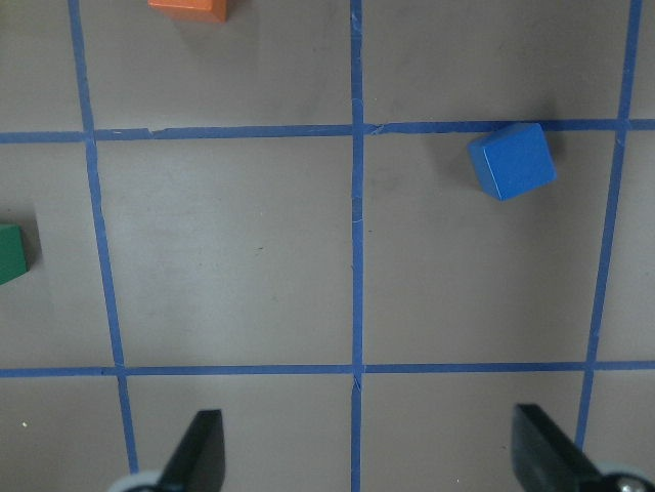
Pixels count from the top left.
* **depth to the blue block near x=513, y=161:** 38.5cm.
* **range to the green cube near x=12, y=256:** 44.6cm.
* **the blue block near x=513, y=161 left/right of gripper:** Right.
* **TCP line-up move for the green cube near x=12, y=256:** Left by 31.1cm / up by 1.6cm.
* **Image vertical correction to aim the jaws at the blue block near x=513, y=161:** Up.
